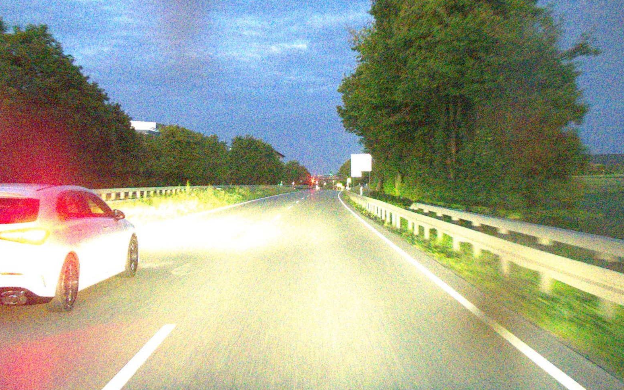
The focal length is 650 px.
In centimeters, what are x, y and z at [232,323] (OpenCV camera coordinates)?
(-85, 130, 694)

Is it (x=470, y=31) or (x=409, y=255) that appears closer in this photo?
(x=409, y=255)

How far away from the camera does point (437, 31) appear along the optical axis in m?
19.1

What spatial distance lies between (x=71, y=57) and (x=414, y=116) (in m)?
33.4

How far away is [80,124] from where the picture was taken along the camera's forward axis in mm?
48454

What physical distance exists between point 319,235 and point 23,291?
1290 cm

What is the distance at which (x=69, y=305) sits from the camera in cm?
792

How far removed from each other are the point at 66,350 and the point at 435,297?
475 centimetres

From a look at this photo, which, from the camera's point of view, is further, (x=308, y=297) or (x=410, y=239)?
(x=410, y=239)

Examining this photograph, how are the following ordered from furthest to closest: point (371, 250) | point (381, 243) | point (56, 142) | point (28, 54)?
point (56, 142)
point (28, 54)
point (381, 243)
point (371, 250)

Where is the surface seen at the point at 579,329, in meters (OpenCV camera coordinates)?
(2.72, 1.30, 6.58)

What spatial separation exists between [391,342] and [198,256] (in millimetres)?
7484

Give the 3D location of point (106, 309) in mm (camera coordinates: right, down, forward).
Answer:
(-2407, 1278, 7663)

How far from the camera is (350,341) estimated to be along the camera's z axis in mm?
6323

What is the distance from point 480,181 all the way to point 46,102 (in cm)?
3443

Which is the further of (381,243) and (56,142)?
(56,142)

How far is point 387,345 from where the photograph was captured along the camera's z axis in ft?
20.2

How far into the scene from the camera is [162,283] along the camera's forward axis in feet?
31.7

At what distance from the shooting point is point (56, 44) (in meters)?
49.0

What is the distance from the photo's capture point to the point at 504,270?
11618 millimetres

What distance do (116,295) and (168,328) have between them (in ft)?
7.10

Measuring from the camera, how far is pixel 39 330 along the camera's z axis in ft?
21.5

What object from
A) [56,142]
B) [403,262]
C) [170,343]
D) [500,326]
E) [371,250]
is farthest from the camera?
[56,142]
